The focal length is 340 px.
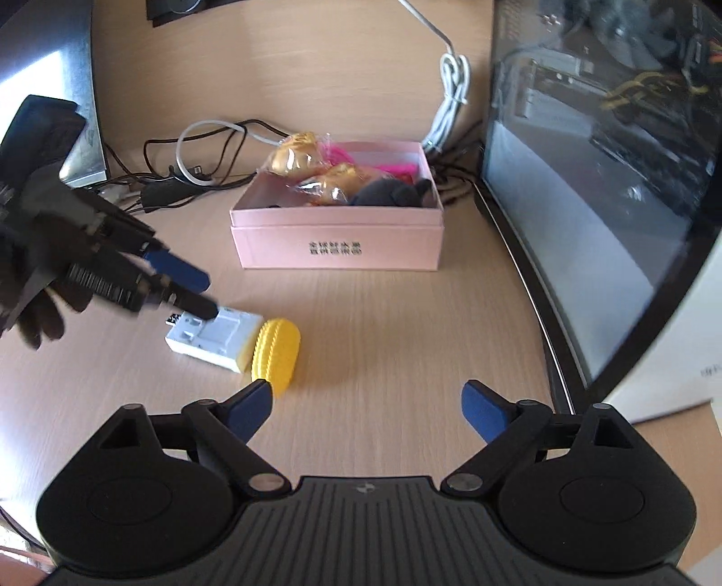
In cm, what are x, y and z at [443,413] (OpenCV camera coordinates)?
(5.2, 7.5, 22.4)

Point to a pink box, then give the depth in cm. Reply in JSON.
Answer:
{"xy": [336, 246], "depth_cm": 31.1}

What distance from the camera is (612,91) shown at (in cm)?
14.7

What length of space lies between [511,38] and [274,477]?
0.44 metres

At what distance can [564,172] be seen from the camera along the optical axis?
22.4 centimetres

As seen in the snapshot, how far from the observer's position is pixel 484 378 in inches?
9.60

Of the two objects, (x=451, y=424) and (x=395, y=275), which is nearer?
(x=451, y=424)

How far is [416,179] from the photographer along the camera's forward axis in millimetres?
432

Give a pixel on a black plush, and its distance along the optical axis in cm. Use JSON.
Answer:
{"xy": [393, 192], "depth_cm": 30.3}

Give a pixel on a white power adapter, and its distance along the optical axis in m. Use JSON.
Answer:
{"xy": [212, 338], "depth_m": 0.248}

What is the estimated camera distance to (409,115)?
438mm

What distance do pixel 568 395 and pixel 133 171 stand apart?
726mm

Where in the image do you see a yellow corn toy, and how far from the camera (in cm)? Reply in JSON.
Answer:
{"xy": [276, 354], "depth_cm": 22.4}

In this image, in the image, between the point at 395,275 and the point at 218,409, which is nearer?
the point at 218,409

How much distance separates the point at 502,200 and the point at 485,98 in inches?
7.25

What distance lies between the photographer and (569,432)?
0.07m

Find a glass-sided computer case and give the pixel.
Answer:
(609,180)

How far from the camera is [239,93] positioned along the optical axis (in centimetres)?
40.9

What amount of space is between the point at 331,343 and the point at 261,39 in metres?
0.44

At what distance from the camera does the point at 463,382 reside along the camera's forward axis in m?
0.24

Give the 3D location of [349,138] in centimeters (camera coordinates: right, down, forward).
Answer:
(-3.1, -25.8, 46.8)

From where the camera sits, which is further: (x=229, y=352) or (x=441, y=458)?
(x=229, y=352)
